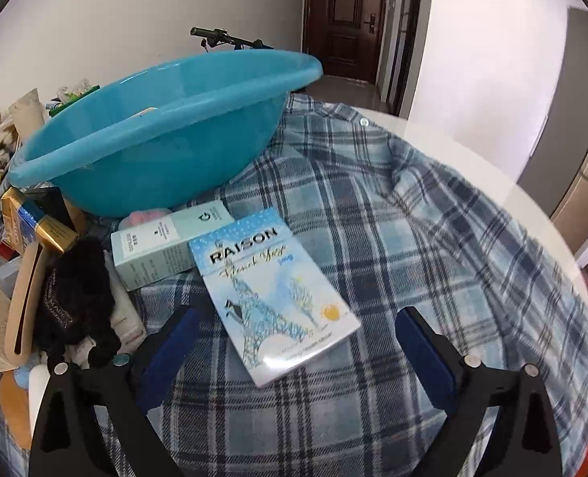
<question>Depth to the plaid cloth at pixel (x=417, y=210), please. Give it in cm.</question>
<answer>19.3cm</answer>
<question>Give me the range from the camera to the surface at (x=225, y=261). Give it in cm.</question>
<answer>12.7cm</answer>
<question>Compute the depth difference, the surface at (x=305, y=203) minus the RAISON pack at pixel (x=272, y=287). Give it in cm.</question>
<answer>6.2cm</answer>
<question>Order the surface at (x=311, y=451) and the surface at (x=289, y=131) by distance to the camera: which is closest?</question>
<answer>the surface at (x=311, y=451)</answer>
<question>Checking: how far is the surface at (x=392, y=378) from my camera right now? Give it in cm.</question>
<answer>11.2cm</answer>
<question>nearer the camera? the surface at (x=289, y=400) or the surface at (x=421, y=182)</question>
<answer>the surface at (x=289, y=400)</answer>
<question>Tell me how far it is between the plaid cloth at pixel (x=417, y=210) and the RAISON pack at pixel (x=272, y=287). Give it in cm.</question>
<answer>14.7cm</answer>
